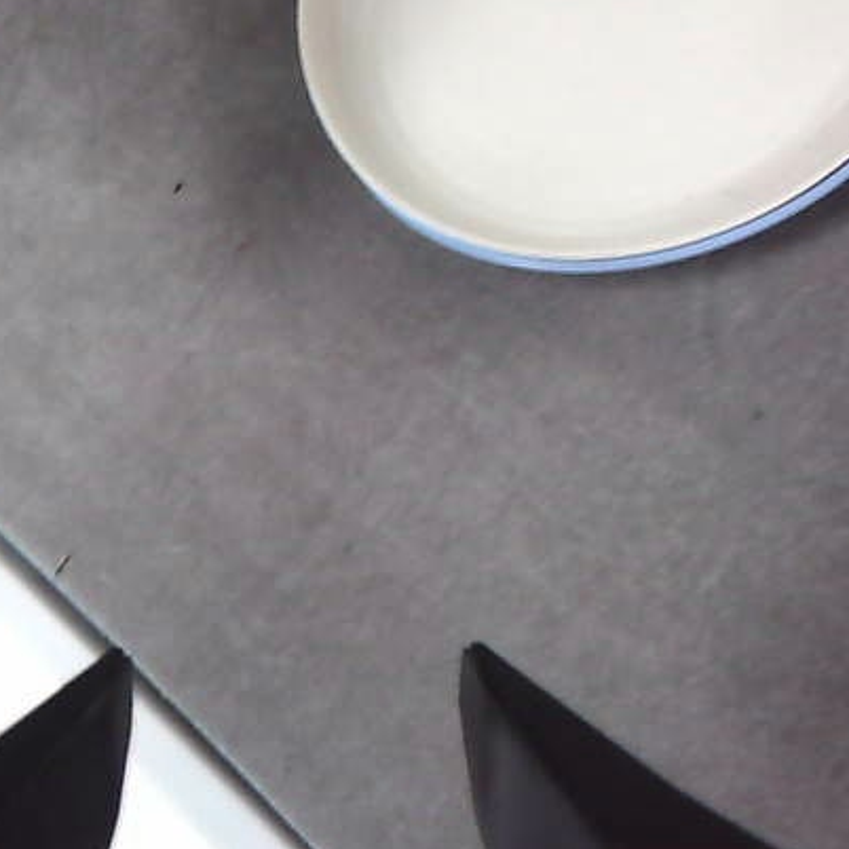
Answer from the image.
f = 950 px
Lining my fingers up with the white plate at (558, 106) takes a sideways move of 9.0 centimeters to the right.
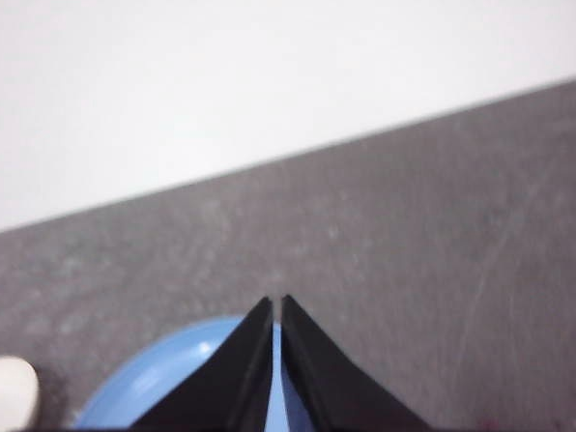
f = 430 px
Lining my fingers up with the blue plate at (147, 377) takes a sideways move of 10.9 centimeters to the left.
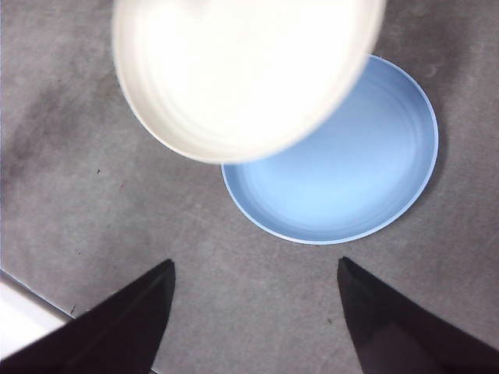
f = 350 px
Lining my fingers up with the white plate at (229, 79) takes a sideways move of 2.1 centimeters to the left.
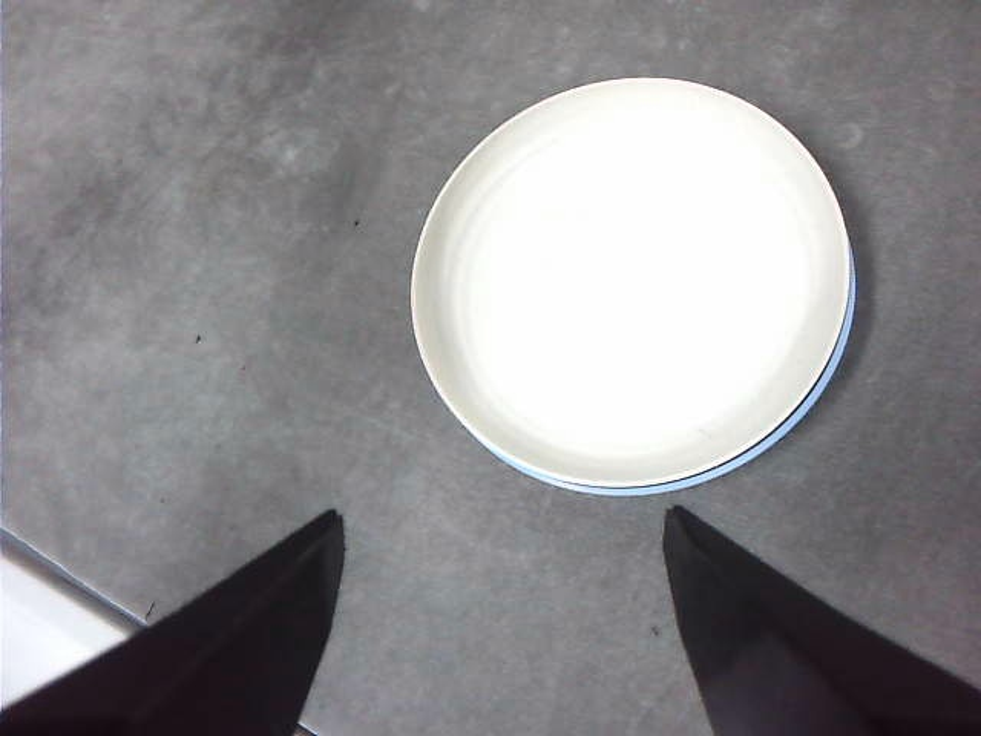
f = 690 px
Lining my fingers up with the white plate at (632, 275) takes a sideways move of 6.6 centimeters to the right.
